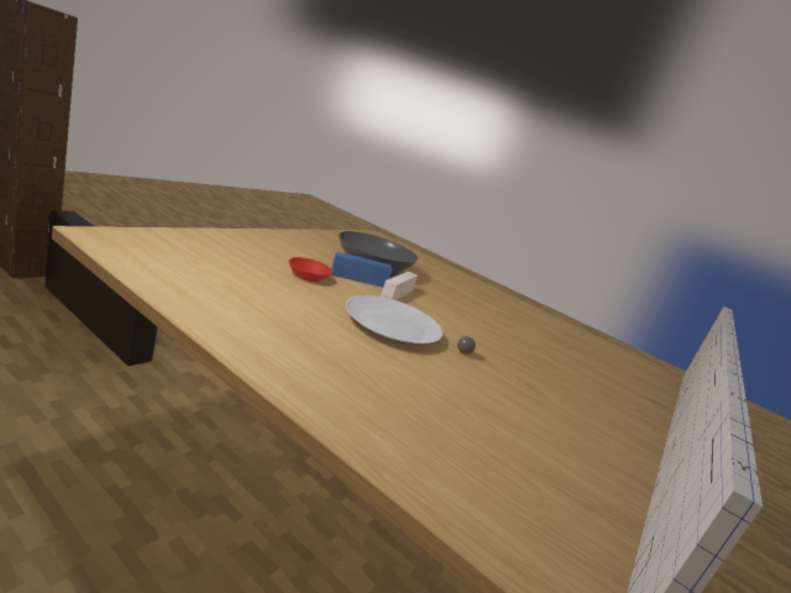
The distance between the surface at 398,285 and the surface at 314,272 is 21.7 cm.
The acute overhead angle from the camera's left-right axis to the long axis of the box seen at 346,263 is 11 deg.
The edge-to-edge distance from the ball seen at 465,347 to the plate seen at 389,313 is 3.7 cm.
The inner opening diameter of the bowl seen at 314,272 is 10.2 cm.
